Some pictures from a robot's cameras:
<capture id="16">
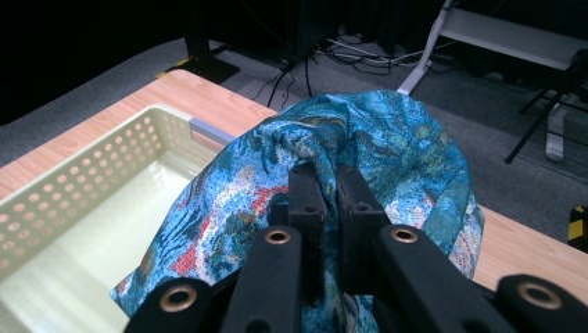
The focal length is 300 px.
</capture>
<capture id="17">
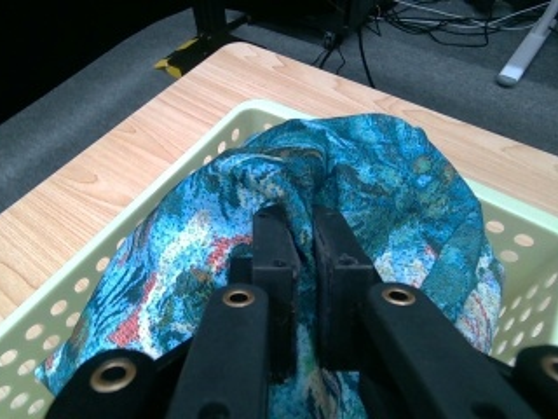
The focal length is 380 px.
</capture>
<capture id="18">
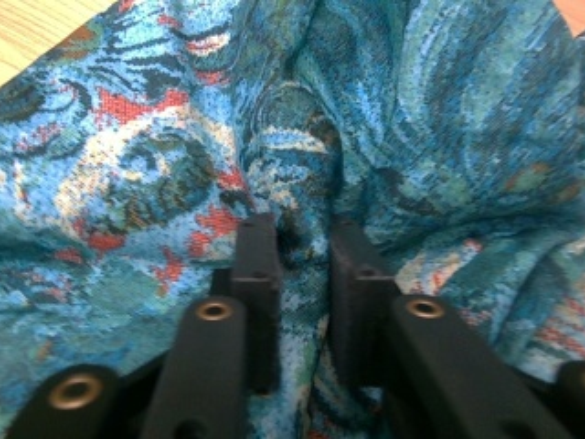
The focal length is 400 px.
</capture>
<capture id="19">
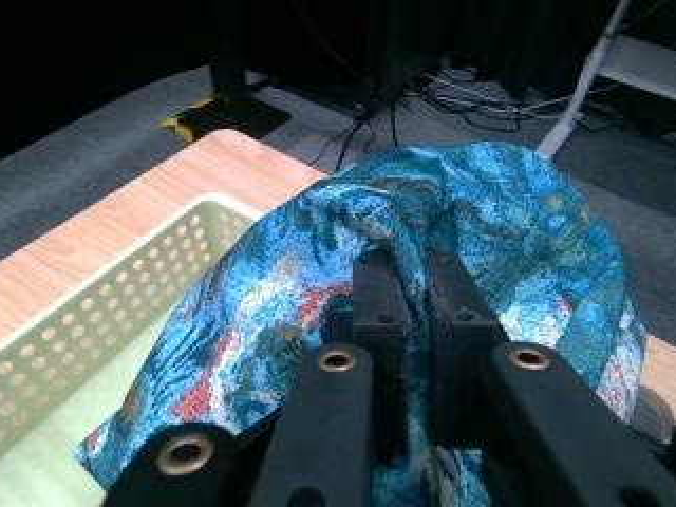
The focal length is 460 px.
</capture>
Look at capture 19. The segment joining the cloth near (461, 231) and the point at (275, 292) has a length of 0.06 meters.
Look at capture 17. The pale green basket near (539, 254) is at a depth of 0.21 meters.
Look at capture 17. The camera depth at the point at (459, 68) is 1.51 meters.
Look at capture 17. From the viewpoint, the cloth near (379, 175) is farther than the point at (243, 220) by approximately 0.04 meters.
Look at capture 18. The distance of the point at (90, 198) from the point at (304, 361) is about 0.06 meters.
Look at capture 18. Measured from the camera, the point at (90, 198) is 0.08 meters away.
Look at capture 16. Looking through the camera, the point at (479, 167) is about 1.38 meters away.
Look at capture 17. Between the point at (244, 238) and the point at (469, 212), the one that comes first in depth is the point at (244, 238).
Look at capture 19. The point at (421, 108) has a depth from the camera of 1.88 meters.
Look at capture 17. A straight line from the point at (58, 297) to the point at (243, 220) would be 0.13 meters long.
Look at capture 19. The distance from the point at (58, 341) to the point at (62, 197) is 1.26 meters.
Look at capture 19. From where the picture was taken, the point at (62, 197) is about 1.39 meters away.
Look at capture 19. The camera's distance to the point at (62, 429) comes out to 0.34 meters.
